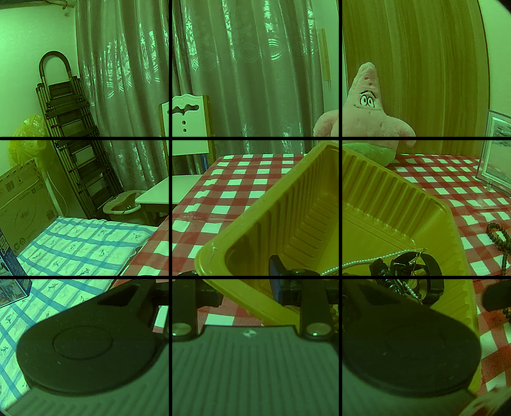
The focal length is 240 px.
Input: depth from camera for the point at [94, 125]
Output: ~5.5 feet
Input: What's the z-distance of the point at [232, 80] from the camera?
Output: ~4.4 feet
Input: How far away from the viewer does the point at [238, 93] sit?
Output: ~4.4 feet
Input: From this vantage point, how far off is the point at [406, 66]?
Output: ~1.4 feet
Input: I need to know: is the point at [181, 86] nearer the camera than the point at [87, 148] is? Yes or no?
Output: yes
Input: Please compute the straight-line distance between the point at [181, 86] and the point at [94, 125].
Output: ~3.2 feet
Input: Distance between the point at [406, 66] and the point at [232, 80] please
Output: ~3.6 feet
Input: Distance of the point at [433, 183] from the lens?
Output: ~1.3 feet
